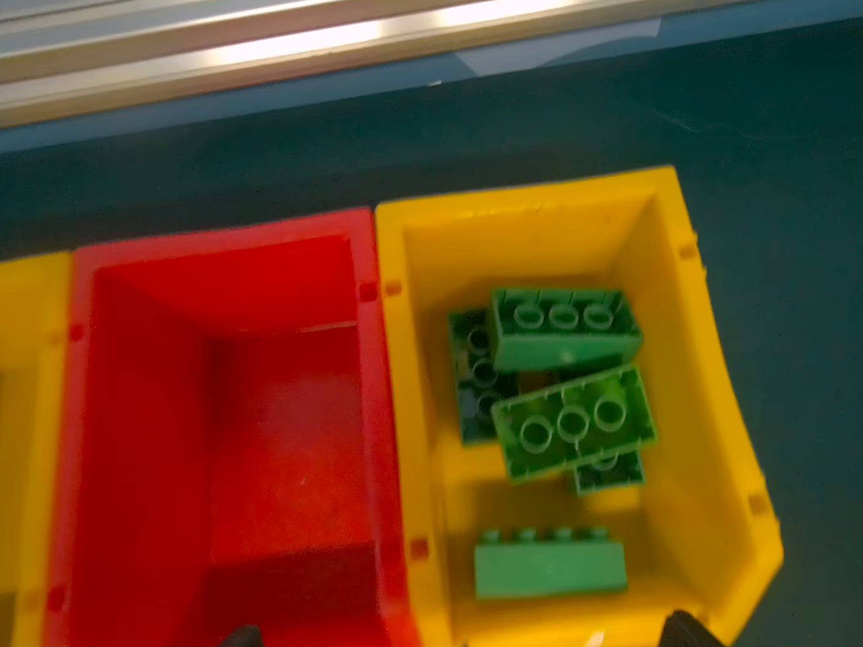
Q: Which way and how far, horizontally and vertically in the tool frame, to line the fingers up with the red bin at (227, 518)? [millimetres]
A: 115 mm left and 71 mm down
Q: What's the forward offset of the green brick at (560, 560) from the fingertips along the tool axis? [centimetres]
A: 6.5 cm
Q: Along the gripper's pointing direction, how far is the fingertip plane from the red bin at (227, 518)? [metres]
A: 0.103 m
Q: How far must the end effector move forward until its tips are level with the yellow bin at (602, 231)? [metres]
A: 0.131 m
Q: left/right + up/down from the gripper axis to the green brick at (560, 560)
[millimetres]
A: 45 mm right and 59 mm down
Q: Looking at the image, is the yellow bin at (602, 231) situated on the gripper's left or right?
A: right
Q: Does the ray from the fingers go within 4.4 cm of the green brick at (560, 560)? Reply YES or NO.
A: NO
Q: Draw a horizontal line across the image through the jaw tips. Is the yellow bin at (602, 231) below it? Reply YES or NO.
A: NO
